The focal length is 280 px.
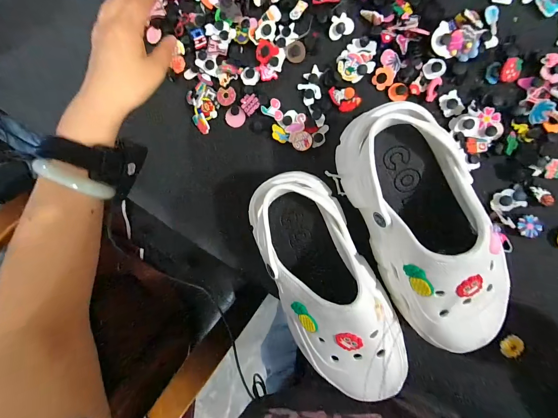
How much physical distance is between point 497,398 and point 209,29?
581 millimetres

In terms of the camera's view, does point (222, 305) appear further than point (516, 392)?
Yes

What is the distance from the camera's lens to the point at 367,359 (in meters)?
0.26

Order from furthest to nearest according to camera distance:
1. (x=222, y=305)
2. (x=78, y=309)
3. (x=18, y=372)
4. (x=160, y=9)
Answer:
1. (x=222, y=305)
2. (x=160, y=9)
3. (x=78, y=309)
4. (x=18, y=372)

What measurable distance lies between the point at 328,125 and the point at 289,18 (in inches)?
5.59

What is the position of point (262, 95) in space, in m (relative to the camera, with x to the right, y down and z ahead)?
(-0.020, -0.145, 0.352)

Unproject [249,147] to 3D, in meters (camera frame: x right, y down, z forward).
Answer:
(-0.039, -0.081, 0.363)

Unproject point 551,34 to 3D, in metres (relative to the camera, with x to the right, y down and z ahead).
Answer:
(0.298, -0.190, 0.301)

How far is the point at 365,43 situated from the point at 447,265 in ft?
0.88

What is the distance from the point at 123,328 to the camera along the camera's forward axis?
750 mm

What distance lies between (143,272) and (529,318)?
840mm

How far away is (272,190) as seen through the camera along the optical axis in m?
0.27

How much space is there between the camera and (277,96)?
35.0 cm

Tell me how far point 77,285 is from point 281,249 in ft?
0.67

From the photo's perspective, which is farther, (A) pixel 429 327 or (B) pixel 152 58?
(B) pixel 152 58

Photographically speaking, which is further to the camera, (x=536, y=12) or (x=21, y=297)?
(x=536, y=12)

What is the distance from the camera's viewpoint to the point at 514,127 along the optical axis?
308mm

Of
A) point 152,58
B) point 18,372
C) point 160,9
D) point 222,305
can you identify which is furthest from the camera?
point 222,305

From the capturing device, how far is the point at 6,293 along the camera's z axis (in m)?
0.23

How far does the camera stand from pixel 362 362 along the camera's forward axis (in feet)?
0.86

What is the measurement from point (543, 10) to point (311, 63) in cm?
25.0

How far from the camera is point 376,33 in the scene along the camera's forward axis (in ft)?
1.07

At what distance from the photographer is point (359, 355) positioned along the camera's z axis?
26.4 centimetres
